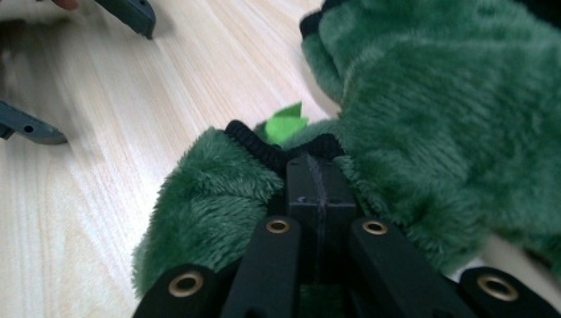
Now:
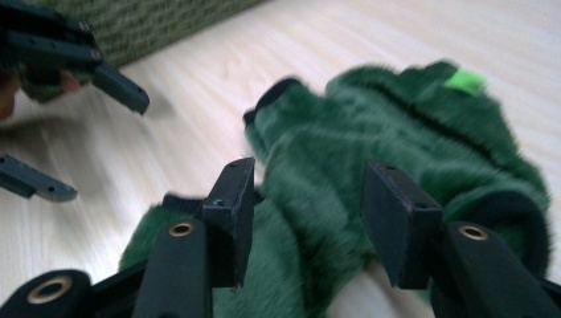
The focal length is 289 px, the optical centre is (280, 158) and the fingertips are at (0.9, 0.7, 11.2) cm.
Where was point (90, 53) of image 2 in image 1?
out of view
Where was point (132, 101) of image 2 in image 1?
[134, 16]
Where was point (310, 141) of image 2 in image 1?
[414, 54]
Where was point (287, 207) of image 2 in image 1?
[366, 157]
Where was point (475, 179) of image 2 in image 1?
out of view
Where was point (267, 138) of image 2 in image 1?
[340, 52]
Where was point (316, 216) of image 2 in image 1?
[415, 168]
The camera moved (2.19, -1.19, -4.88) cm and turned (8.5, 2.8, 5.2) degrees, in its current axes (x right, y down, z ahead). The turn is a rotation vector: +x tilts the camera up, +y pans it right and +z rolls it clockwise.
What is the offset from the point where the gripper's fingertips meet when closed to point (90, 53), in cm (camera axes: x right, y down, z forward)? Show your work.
In image 1: out of view, so can't triangulate
Depth ≈ 20.3 cm
Right of the camera ≈ -13.5 cm
Down from the camera ≈ -7.5 cm
Offset = (right, down, depth) - fingertips = (-13.5, -7.5, 20.3) - (0.9, 0.7, 11.2) = (-14.4, -8.2, 9.1) cm
Is that point where the fingertips would close? no
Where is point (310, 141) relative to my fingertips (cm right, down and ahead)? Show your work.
In image 1: (414, 54)
Lens distortion: small
Corrected for the turn = (414, 54) rotated by (-8.5, -2.8, -5.2) degrees = (385, 92)
Disparity in x = 385 - 310 = 75 px
Pixels from centre = 385 - 280 = 105 px
Depth = (focal length × move right - pixels from centre × move ahead) / disparity = (289 × 2.19 - 105 × (-4.88)) / 75 = (632.91 - (-512.4)) / 75 = 1145.31 / 75 = 15.3 cm
Right of the camera = (x - centre x) × depth / focal length = (310 - 280) × 15.3 / 289 = 1.6 cm
Down from the camera = (y - centre y) × depth / focal length = (141 - 158) × 15.3 / 289 = -0.9 cm
Offset = (right, down, depth) - fingertips = (1.6, -0.9, 15.3) - (0.9, 0.7, 11.2) = (0.7, -1.6, 4.1) cm
Is that point where the fingertips would close? no
